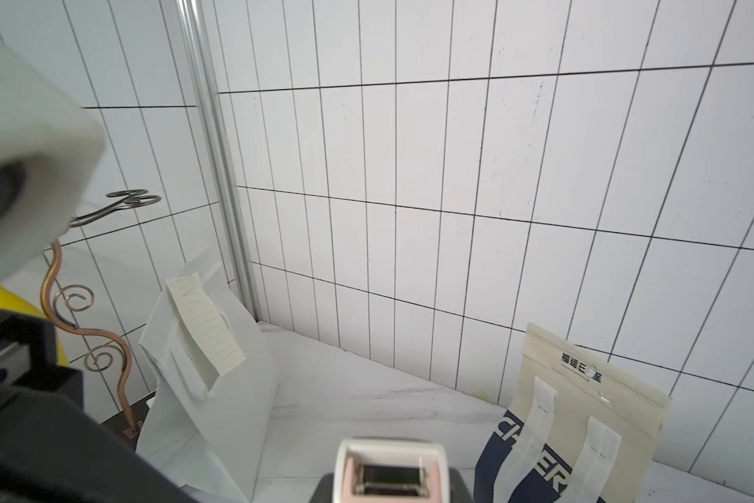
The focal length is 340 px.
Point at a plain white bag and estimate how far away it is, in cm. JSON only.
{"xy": [206, 422], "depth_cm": 37.7}
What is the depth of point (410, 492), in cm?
8.4
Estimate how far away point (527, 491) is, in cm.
29.6
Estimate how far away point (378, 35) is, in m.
0.459
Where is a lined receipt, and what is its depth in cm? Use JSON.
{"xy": [199, 314], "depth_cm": 43.2}
